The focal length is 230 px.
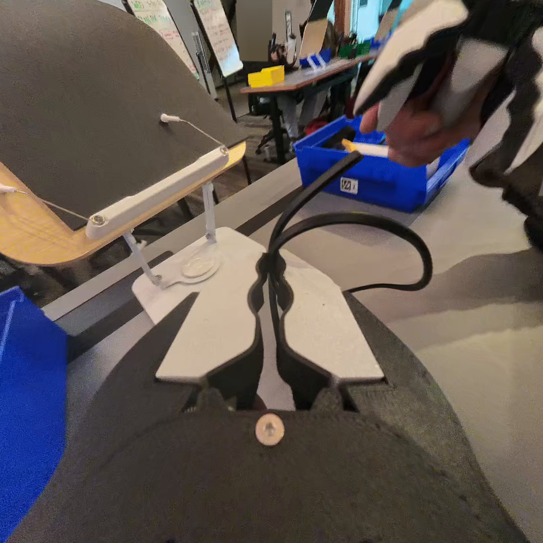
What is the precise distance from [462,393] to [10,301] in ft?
1.85

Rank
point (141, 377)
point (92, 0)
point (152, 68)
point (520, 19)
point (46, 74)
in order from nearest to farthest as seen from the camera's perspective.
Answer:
point (141, 377)
point (520, 19)
point (46, 74)
point (152, 68)
point (92, 0)

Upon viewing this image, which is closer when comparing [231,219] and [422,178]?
[422,178]

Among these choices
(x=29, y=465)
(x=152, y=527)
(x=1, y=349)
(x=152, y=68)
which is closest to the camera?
(x=152, y=527)

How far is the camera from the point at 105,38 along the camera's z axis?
0.32m

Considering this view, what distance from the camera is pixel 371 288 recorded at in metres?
0.33

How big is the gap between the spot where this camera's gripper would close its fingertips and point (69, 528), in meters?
0.12

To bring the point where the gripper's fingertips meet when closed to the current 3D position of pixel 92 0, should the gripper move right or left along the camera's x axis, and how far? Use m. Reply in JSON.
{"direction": "left", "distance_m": 0.283}

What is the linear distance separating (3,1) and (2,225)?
0.36 m

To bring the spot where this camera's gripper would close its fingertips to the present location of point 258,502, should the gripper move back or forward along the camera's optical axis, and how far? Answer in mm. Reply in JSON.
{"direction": "back", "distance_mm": 103}

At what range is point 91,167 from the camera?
26.0 centimetres

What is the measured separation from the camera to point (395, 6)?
8.149 ft

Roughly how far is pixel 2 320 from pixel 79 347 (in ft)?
0.32

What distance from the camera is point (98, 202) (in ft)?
0.83

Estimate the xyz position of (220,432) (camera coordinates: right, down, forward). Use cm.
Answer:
(-1.1, 3.4, 4.9)

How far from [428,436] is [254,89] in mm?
2788

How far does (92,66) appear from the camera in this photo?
11.84 inches

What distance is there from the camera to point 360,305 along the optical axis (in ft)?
0.29

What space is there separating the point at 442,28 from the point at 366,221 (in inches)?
5.46

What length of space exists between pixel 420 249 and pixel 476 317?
227 mm

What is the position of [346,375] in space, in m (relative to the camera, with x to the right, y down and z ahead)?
(0.021, 0.029, 0.064)

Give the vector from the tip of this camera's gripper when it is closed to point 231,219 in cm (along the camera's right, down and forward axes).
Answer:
(-9.5, -11.3, 39.7)

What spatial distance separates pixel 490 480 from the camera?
18.4 centimetres

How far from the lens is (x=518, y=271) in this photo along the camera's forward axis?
1.020ft

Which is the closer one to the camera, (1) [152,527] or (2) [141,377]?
(1) [152,527]

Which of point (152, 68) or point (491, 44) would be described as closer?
point (491, 44)

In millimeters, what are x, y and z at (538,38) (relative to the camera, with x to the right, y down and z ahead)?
(147, -128, 125)
